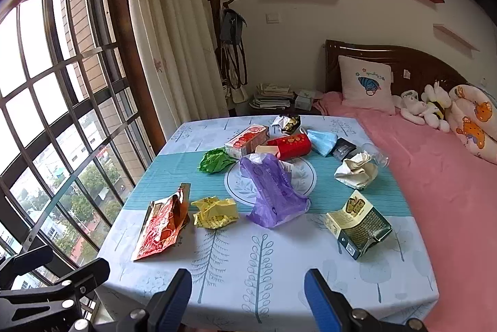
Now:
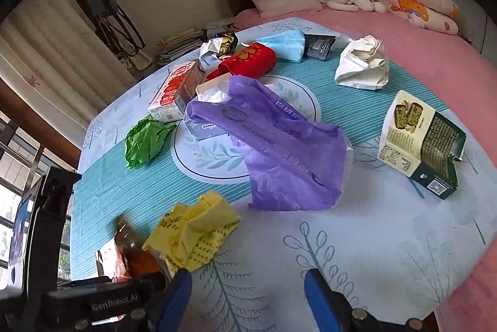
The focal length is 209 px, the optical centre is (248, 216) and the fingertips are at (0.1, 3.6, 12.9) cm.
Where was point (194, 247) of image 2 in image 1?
[211, 217]
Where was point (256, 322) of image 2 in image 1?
[217, 264]
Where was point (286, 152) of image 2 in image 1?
[268, 197]
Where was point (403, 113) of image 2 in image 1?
[352, 203]
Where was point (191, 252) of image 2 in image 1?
[209, 219]
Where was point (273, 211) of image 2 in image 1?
[256, 223]
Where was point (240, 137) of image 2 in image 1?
[254, 182]
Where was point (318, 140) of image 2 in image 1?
[294, 201]
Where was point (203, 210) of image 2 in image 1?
[225, 203]
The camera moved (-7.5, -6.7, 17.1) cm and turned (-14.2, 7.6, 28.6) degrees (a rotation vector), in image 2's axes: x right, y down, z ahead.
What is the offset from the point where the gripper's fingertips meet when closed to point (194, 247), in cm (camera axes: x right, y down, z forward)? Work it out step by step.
In image 1: (211, 217)
Lens distortion: small
Without the rotation = (211, 217) rotated by (14.2, -7.6, -28.6) degrees = (174, 191)
Disparity in y = 191 - 247 = -56 px
Pixels from centre = 191 - 216 = -25 px
Depth = (focal length * move down - pixels from centre * move ahead) / disparity = (209 * (-6.7) - (-25) * 17.1) / (-56) = (-1400.3 - (-427.5)) / (-56) = -972.8 / (-56) = 17.4 cm
Right of the camera = (x - centre x) * depth / focal length = (194 - 248) * 17.4 / 209 = -4.5 cm
Down from the camera = (y - centre y) * depth / focal length = (247 - 216) * 17.4 / 209 = 2.6 cm
Offset = (right, down, depth) - fingertips = (-4.5, 2.6, 17.4) - (0.1, 3.6, 12.9) = (-4.6, -1.0, 4.5) cm
Between the fingers? no
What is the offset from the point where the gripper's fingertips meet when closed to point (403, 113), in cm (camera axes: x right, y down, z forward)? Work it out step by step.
In image 1: (352, 203)
Lens distortion: too large to triangulate
Estimated depth ≈ 15.3 cm
Right of the camera ≈ 16.2 cm
Down from the camera ≈ -10.7 cm
Offset = (right, down, depth) - fingertips = (16.2, -10.7, 15.3) - (0.1, 3.6, 12.9) = (16.1, -14.3, 2.4) cm
Between the fingers? no
